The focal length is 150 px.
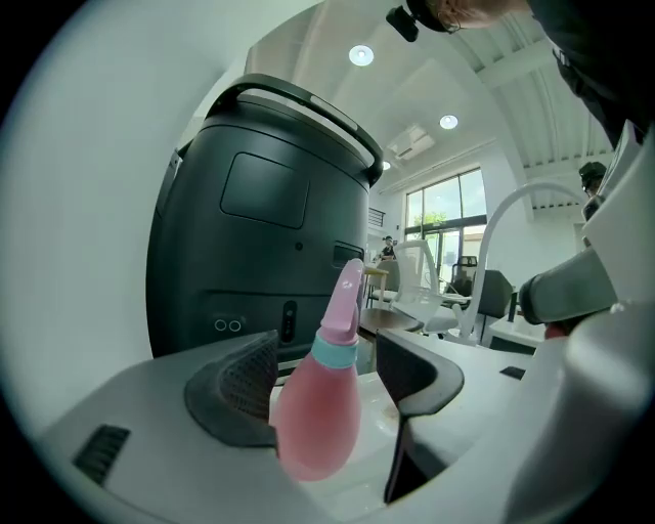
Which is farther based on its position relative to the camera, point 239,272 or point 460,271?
point 460,271

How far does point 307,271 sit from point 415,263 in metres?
0.89

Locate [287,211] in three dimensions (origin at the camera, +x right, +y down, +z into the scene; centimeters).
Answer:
(-8.1, -9.6, 28.7)

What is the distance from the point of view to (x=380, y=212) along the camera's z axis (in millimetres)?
6606

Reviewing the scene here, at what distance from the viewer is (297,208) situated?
0.30 meters

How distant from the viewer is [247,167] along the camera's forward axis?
23.9 cm

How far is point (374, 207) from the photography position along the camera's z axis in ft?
21.30

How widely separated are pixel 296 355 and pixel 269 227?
0.28 m

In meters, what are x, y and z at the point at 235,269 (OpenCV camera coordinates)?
(-0.159, 0.015, 0.241)

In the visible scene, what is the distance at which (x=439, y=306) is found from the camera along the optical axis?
0.75 metres

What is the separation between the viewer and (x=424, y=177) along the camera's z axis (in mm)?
4782

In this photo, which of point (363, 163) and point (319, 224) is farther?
point (363, 163)

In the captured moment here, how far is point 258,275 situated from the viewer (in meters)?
0.26

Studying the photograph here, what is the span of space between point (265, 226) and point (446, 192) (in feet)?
20.97

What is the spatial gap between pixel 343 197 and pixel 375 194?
23.017ft

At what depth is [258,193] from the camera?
0.25 metres

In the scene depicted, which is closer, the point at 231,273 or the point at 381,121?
the point at 231,273
